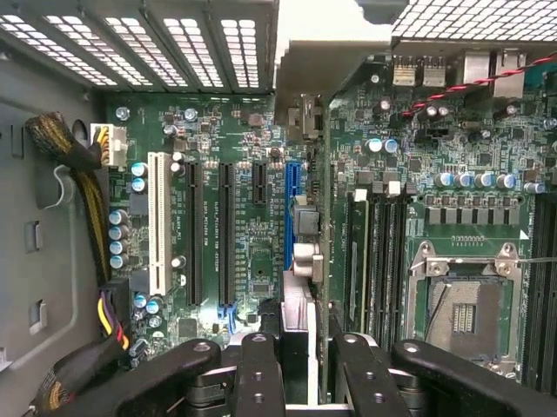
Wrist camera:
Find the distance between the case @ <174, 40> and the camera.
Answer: 13.5 centimeters
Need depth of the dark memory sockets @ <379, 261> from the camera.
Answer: 22.0 centimeters
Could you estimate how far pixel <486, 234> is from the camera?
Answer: 22.3 centimeters
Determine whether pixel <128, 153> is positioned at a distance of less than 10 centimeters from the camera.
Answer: No
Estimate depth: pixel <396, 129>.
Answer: 21.7 centimeters
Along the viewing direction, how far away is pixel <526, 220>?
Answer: 22.4 centimeters
